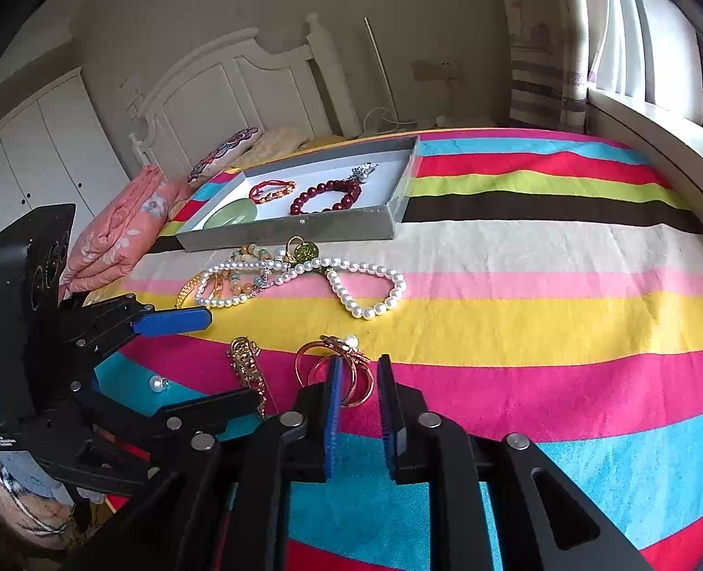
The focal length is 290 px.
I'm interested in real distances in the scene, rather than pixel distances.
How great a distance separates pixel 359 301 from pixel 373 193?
0.468 feet

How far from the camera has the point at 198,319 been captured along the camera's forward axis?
19.0 centimetres

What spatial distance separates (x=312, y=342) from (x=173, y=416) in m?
0.093

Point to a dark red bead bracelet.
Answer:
(325, 197)

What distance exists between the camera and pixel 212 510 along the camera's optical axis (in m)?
0.048

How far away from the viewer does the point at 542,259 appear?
0.542ft

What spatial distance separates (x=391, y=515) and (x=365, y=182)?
0.306 m

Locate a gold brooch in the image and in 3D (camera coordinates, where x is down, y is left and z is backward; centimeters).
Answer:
(249, 364), at (5.1, 6.7, -17.4)

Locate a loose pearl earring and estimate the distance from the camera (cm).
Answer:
[156,384], 17.9 cm

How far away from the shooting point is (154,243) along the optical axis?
439mm

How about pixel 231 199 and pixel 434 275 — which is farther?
pixel 231 199

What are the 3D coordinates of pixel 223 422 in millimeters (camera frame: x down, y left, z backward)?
(66, 63, -118)

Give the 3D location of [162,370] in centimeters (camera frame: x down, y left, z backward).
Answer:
(7.2, 16.5, -20.2)

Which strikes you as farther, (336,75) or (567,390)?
(336,75)

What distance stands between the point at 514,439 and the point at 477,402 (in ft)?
0.199

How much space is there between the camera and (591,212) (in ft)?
0.590

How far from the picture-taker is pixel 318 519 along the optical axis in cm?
10.0

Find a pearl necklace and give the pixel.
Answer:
(370, 285)

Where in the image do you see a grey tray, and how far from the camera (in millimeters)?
(286, 230), 251 millimeters

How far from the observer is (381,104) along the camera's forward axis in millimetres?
966

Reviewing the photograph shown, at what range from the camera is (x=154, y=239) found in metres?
1.025

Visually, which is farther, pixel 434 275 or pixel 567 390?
pixel 434 275
